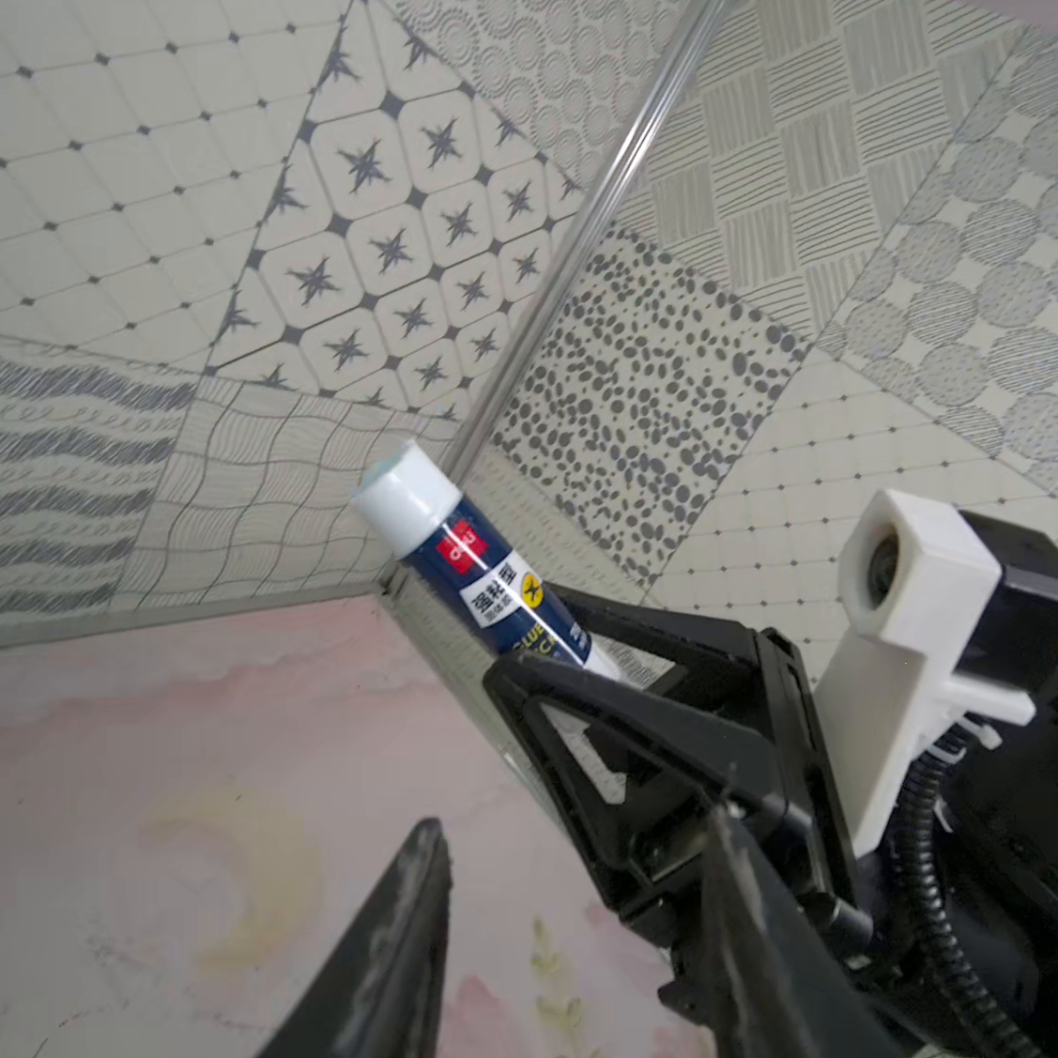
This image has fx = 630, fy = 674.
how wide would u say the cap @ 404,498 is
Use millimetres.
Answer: around 22 mm
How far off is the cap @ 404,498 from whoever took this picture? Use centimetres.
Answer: around 16.1 cm
